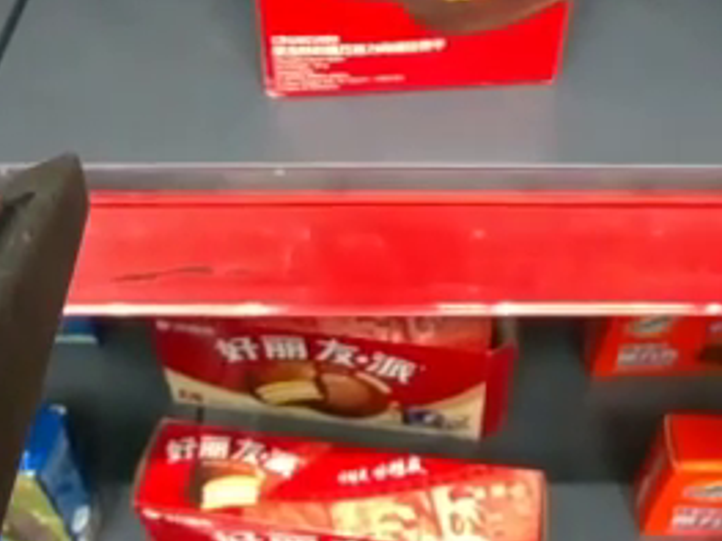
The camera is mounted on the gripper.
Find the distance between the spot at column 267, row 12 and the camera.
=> 28.6cm
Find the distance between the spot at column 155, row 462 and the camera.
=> 57.5cm
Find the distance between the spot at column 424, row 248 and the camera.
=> 28.9cm
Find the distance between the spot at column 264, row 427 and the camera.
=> 70.1cm
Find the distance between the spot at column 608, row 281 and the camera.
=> 29.1cm
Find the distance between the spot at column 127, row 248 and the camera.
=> 29.3cm
